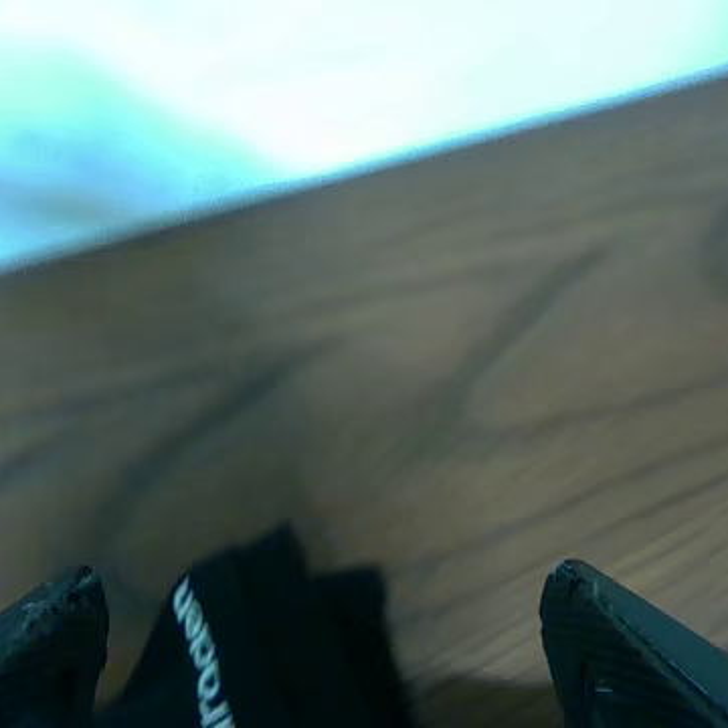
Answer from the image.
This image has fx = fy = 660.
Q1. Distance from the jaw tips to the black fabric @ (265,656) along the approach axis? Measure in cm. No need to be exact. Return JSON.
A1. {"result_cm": 5}

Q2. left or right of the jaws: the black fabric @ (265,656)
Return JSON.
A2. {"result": "left"}

